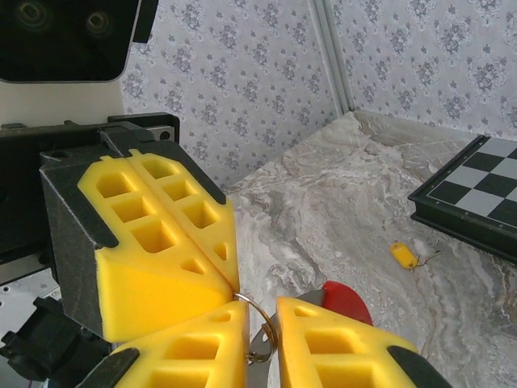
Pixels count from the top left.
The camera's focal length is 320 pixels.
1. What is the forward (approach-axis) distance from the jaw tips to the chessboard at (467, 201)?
The axial distance from the jaws to the chessboard at (467, 201) is 11.8 in.
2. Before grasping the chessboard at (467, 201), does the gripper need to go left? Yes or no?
No.
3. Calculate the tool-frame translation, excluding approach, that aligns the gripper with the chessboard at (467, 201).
To center the chessboard at (467, 201) on the tool axis, the gripper moves 10.9 in to the right and 4.5 in down.
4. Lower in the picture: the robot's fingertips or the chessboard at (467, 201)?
The robot's fingertips are lower in the picture.
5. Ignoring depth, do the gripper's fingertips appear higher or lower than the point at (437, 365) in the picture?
The gripper's fingertips are higher in the picture.
